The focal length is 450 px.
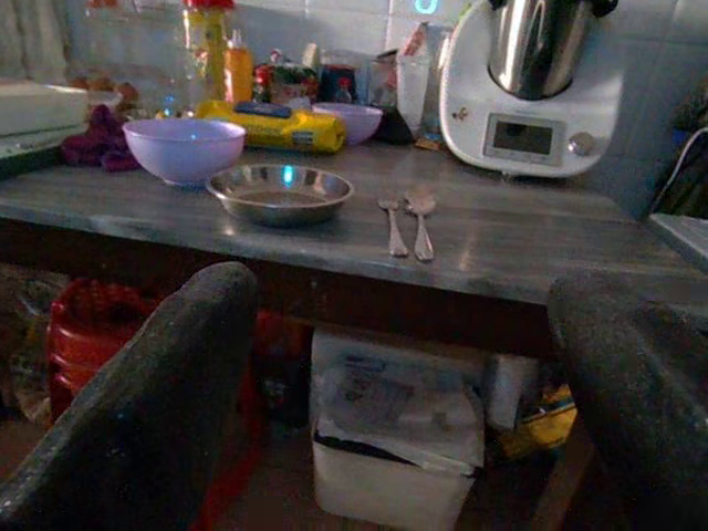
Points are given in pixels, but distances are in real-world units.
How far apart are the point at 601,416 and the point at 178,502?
0.071 m

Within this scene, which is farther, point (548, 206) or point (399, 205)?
point (548, 206)

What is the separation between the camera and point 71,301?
2.481ft

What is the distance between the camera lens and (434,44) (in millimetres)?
937

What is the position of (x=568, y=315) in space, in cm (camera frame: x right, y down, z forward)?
(4.5, 1.2, 9.2)

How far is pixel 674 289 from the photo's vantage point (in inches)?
16.14

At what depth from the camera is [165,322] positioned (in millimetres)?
72

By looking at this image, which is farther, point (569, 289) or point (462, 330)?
point (462, 330)

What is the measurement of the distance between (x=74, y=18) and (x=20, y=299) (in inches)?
25.68

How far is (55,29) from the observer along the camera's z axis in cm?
103.0

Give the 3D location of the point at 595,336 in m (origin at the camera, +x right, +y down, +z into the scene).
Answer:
(0.044, 0.014, 0.081)

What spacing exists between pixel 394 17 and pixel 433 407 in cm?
81.4

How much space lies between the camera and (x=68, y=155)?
574 mm

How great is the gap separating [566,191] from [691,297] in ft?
1.075

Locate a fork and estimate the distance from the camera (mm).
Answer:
[391,225], 476 mm

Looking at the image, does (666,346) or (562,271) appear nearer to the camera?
(666,346)

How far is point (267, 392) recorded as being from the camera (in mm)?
1131

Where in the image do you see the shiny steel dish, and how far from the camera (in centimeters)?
(280, 190), 53.8 centimeters

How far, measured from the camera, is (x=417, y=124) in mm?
955
